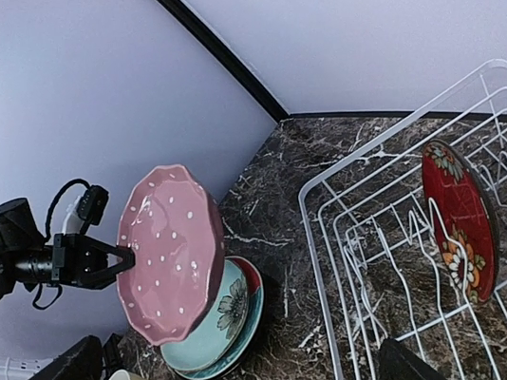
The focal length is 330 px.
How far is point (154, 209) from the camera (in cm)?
37.3
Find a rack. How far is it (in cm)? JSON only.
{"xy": [384, 281], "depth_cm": 36.1}
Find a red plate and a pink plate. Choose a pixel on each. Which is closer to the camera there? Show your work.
Red plate: at (451, 181), depth ≈ 23.9 cm
Pink plate: at (170, 224), depth ≈ 35.0 cm
Depths: 23.9 < 35.0
Answer: red plate
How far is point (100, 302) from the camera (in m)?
0.707
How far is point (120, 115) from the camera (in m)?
0.669
